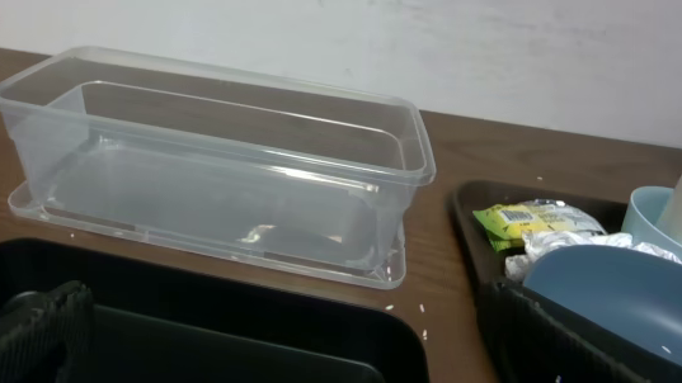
What is the Euclidean distance from the gripper fingertips to the small light-blue cup in cm? Digits only.
43.8
